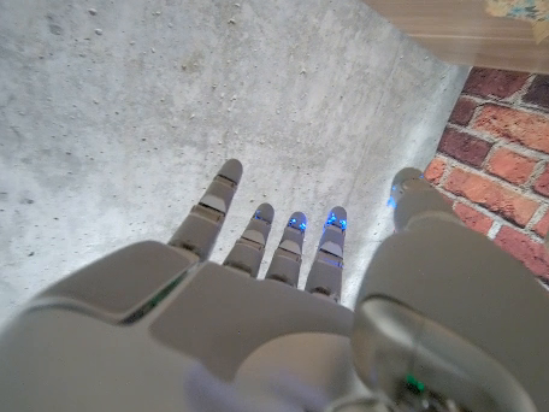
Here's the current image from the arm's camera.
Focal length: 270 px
Q1. Is pixel <75, 253> at a shallower depth than pixel <494, 223>?
A1. Yes

Q2. Quick one: depth of pixel <372, 101> in cm? Number only.
A2. 60.8

Q3. i need the depth for pixel <113, 184>
Report lengths in cm. Number only.
A3. 44.3

Q4. How far into the scene is pixel <70, 163>, counting from the camera in cm? Number only.
A4. 40.7

Q5. Along the viewing direction, how far away is pixel <29, 39> in cm? Number only.
A5. 34.2

Q6. In this picture, how far from the camera is pixel <195, 92> in cm? Number only.
A6. 43.8

